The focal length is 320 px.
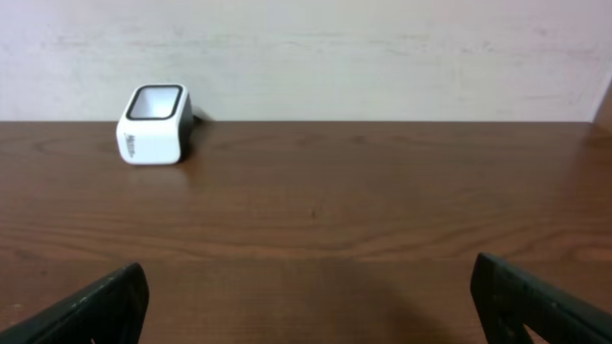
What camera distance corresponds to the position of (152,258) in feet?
1.049

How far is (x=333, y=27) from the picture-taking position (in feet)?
1.681

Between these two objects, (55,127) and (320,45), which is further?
(55,127)

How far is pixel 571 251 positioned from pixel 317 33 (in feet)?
1.434

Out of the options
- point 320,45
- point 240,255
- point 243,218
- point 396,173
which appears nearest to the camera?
point 240,255

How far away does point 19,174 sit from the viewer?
445 millimetres

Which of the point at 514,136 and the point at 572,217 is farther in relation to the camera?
the point at 514,136

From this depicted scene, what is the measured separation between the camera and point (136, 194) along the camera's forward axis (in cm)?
40.9

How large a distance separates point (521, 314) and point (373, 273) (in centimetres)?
24.3

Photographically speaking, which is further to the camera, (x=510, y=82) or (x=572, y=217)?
(x=510, y=82)

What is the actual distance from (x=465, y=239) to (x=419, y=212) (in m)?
0.058

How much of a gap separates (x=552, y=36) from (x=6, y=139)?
923 mm

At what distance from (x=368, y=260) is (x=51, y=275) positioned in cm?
30.2

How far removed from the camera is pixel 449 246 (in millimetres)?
336

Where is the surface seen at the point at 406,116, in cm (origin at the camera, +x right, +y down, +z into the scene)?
(18.2, -10.2, 59.0)

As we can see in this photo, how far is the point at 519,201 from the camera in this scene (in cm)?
40.1

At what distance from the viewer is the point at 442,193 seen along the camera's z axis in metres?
0.414

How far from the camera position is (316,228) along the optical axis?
357mm

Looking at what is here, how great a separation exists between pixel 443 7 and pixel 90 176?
0.577m

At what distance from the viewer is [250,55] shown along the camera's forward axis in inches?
21.06

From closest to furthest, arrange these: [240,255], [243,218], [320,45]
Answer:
[240,255], [243,218], [320,45]

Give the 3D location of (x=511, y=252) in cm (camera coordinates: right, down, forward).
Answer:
(20.9, 8.2, 32.9)

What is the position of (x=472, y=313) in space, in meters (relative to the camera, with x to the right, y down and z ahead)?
(0.139, 0.118, 0.270)
